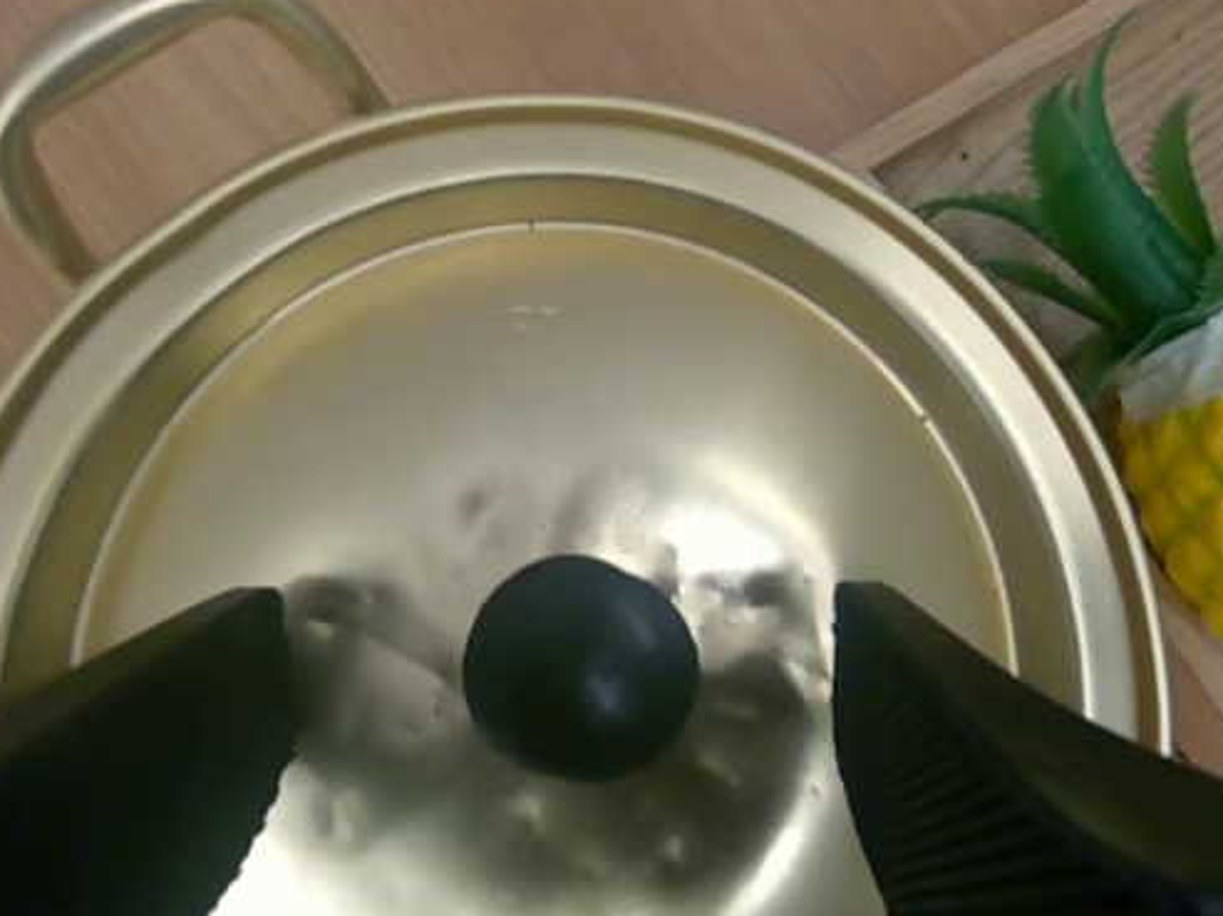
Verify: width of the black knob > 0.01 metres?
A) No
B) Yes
B) Yes
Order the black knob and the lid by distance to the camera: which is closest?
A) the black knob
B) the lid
A) the black knob
